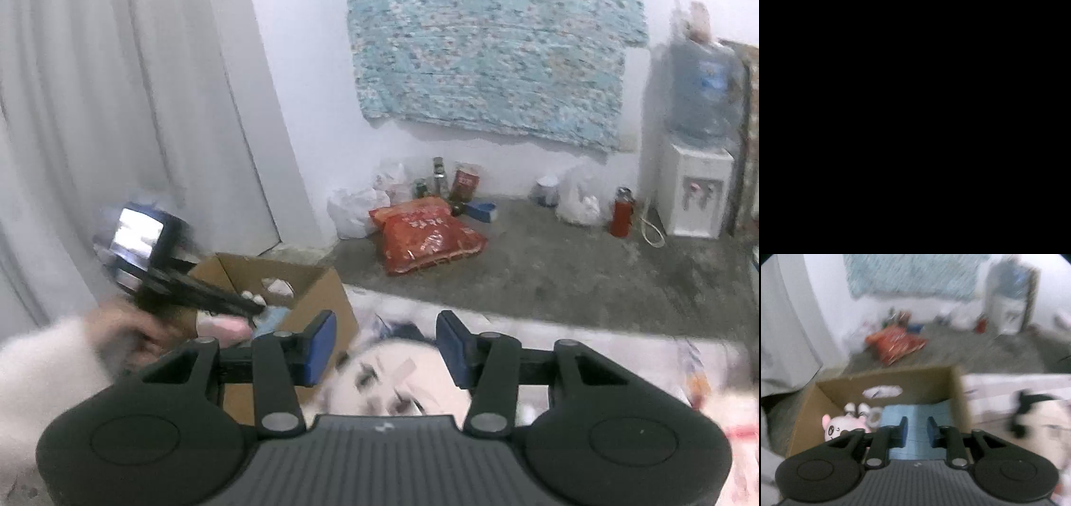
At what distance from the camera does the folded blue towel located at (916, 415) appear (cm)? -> 28.8
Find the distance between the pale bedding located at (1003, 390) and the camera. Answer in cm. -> 31.0
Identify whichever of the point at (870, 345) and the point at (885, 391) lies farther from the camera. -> point at (870, 345)
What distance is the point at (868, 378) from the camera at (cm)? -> 25.8
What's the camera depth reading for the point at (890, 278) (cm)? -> 106.8
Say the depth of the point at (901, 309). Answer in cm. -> 133.9
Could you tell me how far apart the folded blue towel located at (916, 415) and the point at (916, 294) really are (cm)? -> 132.8
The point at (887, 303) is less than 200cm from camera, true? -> yes
